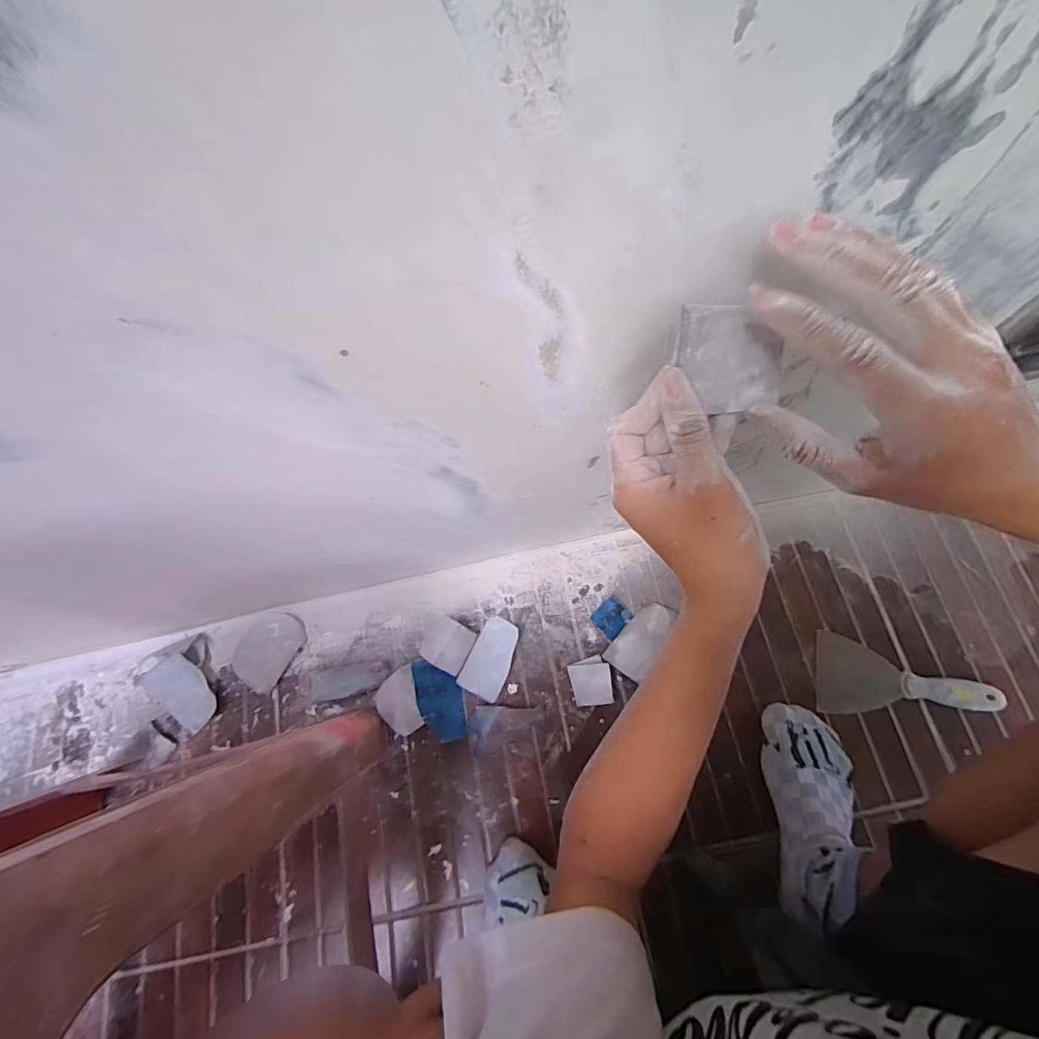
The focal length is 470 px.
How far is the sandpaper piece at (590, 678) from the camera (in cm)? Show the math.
Opposite edges: (589, 657), (602, 706)
Actual size ≈ 6.4 cm
Size in pixels = √((602 − 589)² + (706 − 657)²) = 51 px
Distance from the camera = focal length × actual size / size in pixels = 470 × 6.4 / 51 = 59.0 cm
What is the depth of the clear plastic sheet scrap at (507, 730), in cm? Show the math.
Opposite edges: (469, 718), (541, 718)
Actual size ≈ 9.0 cm
Size in pixels = 541 − 469 = 72 px
Distance from the camera = focal length × actual size / size in pixels = 470 × 9.0 / 72 = 58.8 cm
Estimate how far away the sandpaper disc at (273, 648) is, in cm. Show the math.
Opposite edges: (292, 613), (243, 684)
Actual size ≈ 11.4 cm
Size in pixels = √((292 − 243)² + (684 − 613)²) = 86 px
Distance from the camera = focal length × actual size / size in pixels = 470 × 11.4 / 86 = 62.3 cm
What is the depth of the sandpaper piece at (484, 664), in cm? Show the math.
Opposite edges: (510, 622), (473, 694)
Actual size ≈ 10.7 cm
Size in pixels = √((510 − 473)² + (694 − 622)²) = 81 px
Distance from the camera = focal length × actual size / size in pixels = 470 × 10.7 / 81 = 62.1 cm
